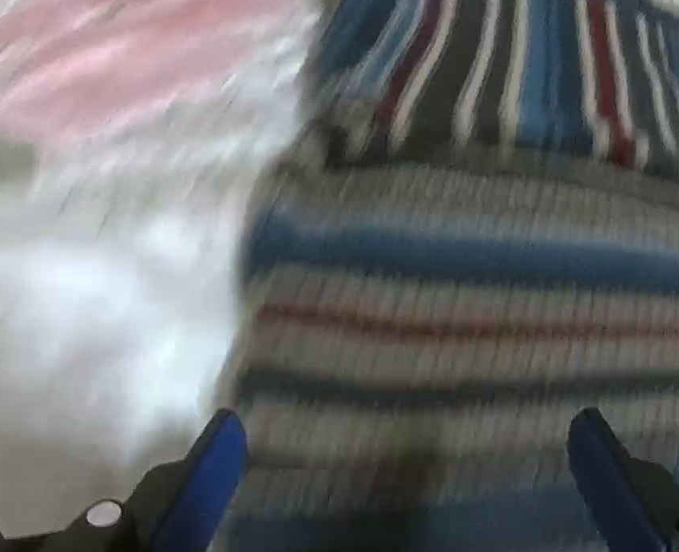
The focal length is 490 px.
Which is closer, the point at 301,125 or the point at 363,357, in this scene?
the point at 363,357

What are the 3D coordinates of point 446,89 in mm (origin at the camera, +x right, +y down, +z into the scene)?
(50, -91, 223)

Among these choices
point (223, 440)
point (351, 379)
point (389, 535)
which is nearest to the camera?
point (223, 440)

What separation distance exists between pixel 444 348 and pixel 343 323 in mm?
37

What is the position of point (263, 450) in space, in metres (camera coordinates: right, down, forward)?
(-0.025, 0.053, 0.144)

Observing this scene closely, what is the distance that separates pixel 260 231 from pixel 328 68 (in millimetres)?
88

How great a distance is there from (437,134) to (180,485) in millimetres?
178

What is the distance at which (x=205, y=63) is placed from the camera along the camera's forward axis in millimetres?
233

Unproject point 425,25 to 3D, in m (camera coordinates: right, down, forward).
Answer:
(0.043, -0.138, 0.243)

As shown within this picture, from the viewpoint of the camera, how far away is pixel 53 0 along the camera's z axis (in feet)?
0.844

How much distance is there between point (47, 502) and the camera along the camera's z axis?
14.2 cm

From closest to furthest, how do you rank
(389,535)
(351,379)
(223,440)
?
(223,440) < (389,535) < (351,379)

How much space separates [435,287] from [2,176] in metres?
0.212

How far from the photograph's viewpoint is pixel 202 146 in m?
0.211

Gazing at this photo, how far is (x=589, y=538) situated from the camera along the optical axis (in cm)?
13.7

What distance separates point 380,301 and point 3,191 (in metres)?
0.186

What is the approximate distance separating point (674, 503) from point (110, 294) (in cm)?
18.8

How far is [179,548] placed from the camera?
73 millimetres

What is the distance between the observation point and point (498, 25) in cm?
25.2

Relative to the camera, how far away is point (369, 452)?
15.0 centimetres

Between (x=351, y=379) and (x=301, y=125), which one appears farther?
(x=301, y=125)

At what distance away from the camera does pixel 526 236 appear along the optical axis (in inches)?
7.61
